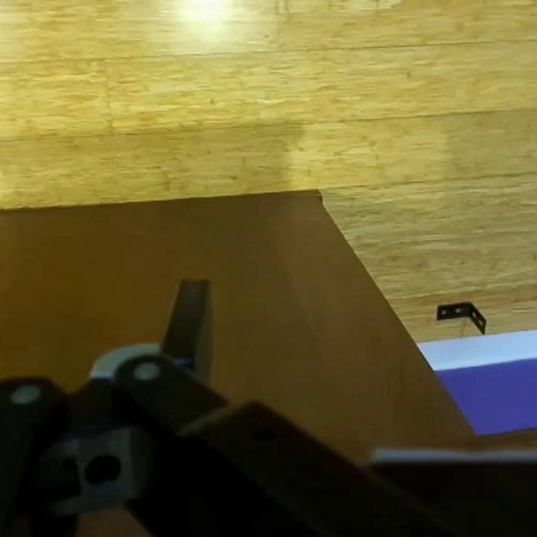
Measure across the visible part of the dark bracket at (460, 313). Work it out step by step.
Real size ≈ 12.2 cm
Opposite edges: (437, 306), (486, 321)
Size in pixels = √((486 − 437)² + (321 − 306)²) = 51 px
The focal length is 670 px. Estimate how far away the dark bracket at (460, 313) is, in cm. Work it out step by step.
Distance = focal length × real size / size in pixels = 670 × 12.2 / 51 = 160.3 cm
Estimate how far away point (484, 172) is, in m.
1.46
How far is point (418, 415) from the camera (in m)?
0.73
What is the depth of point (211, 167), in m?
1.33
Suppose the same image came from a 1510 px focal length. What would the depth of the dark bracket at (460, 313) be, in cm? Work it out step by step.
Distance = focal length × real size / size in pixels = 1510 × 12.2 / 51 = 361.2 cm
